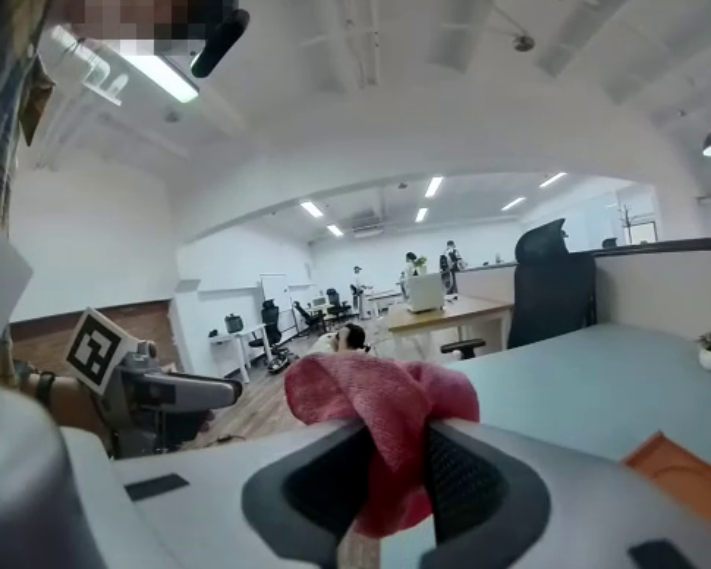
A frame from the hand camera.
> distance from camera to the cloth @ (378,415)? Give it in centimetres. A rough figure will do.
It's roughly 8 centimetres from the lens.
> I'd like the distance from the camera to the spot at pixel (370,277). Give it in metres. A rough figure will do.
5.63 metres, roughly.
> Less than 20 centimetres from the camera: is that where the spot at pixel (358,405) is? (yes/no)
Yes
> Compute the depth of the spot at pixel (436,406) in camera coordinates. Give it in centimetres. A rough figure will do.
Around 9 centimetres.
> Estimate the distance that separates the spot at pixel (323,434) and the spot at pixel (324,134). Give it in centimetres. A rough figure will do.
My estimate is 300 centimetres.
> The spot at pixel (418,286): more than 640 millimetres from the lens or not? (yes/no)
Yes
